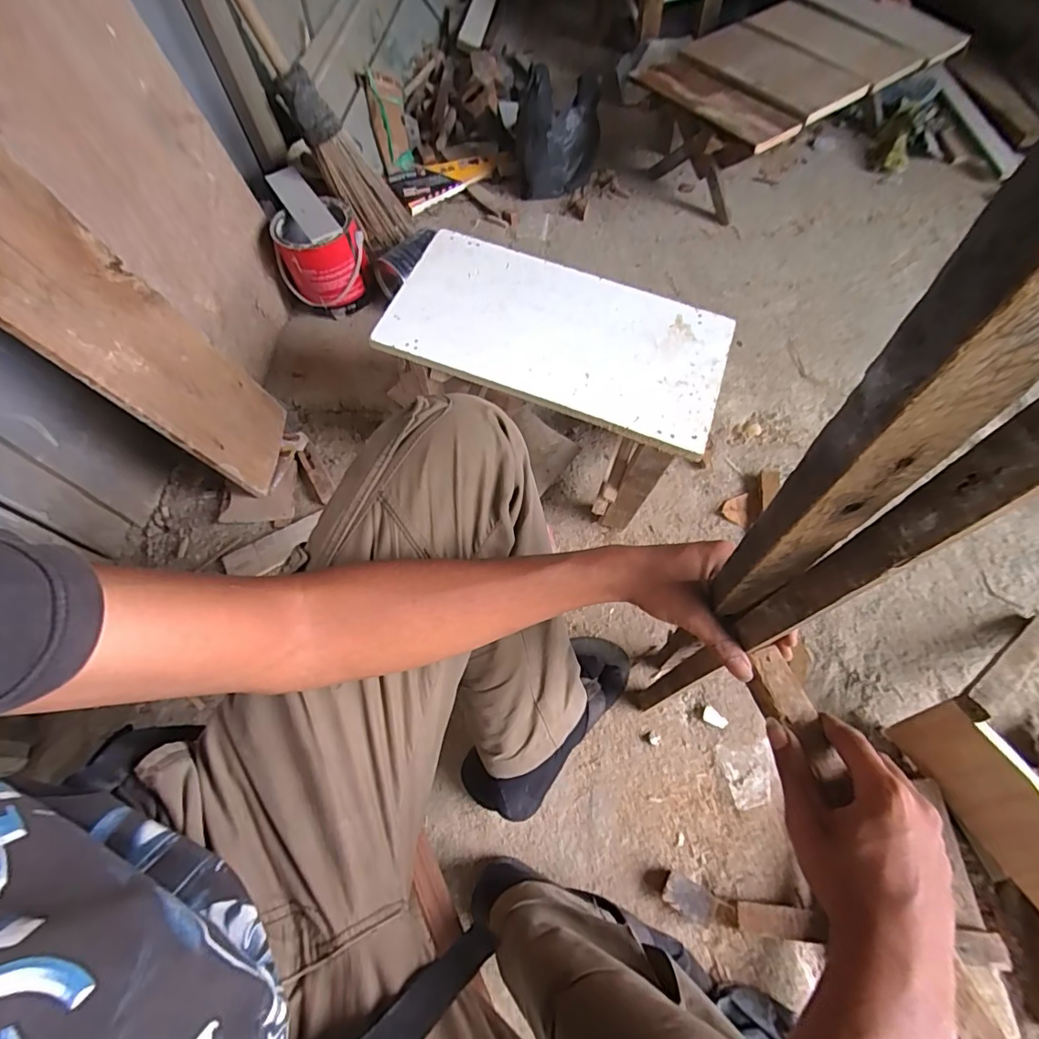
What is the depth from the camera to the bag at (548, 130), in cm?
112.8
